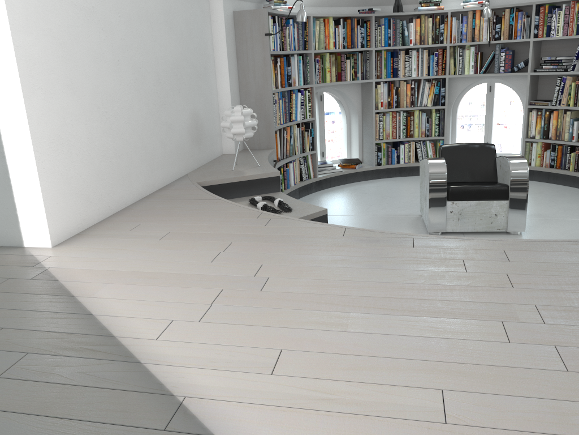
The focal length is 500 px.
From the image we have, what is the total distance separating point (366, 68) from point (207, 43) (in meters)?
2.38

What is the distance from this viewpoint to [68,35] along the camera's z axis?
107 inches

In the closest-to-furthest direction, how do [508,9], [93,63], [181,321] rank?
[181,321] → [93,63] → [508,9]

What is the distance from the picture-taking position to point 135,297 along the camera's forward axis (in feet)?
6.50

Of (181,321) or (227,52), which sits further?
(227,52)

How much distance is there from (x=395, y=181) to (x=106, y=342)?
5.23m

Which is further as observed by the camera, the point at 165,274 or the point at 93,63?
the point at 93,63

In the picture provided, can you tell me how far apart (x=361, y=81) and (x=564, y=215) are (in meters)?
2.76

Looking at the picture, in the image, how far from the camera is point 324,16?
5784mm

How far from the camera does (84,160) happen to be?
2853mm

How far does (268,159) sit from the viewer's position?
15.7 ft

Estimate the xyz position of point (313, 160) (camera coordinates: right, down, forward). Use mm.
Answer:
(291, -507, 6077)

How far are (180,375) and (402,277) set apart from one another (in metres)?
0.98

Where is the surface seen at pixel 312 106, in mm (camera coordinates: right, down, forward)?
(269, -1123, 5892)

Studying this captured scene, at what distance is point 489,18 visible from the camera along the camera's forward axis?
596 centimetres

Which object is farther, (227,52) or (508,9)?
(508,9)

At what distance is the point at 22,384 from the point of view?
1459 millimetres

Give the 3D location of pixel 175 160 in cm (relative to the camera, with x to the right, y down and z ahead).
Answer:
(-91, -34, 398)

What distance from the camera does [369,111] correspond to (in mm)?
6455

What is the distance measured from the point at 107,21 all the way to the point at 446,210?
9.99ft

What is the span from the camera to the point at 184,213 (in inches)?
121

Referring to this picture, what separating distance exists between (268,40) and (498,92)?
27.3 m

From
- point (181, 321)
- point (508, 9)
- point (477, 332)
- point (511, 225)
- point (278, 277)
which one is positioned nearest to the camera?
point (477, 332)
